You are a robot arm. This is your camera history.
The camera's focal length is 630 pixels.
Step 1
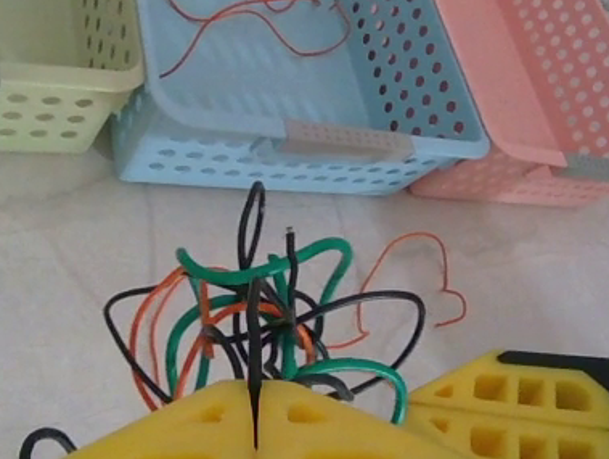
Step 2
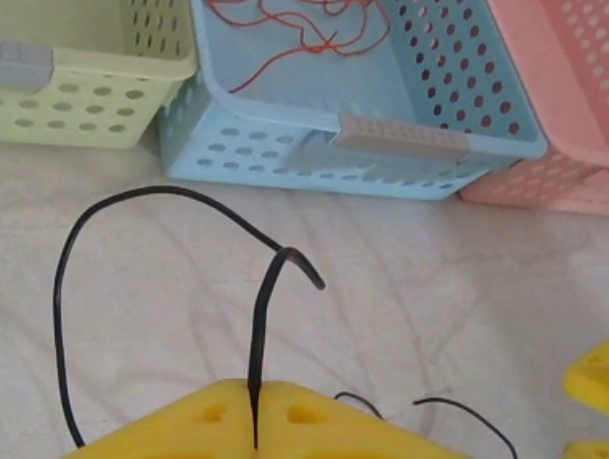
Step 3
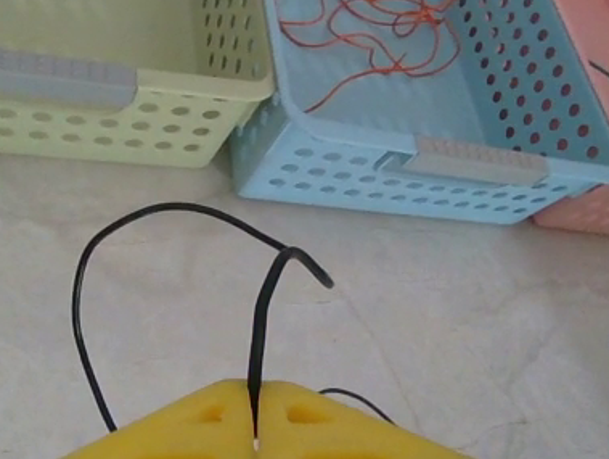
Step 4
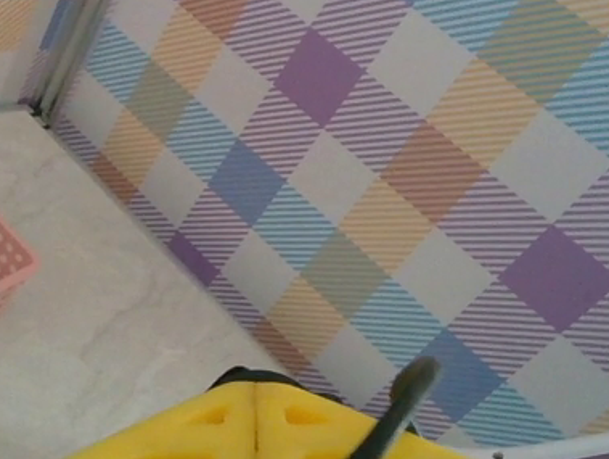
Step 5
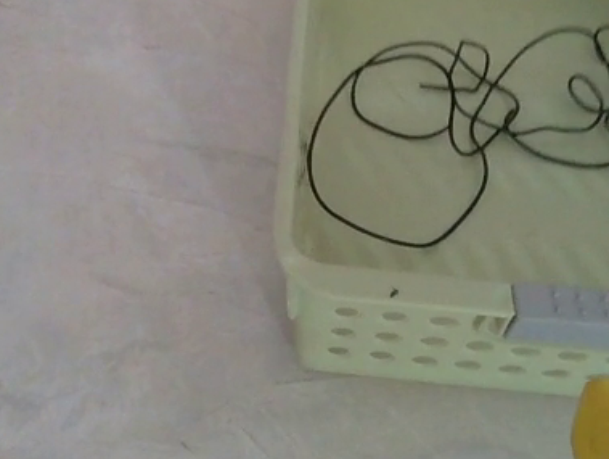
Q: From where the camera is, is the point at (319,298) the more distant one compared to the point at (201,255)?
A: Nope.
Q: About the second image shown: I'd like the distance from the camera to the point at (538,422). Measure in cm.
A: I'd estimate 38 cm.
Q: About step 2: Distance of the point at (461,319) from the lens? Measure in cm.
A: Roughly 39 cm from the viewpoint.
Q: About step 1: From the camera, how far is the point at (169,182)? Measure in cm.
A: About 34 cm.
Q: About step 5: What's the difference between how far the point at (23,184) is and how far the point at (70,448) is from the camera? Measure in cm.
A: The point at (23,184) is farther by 7 cm.
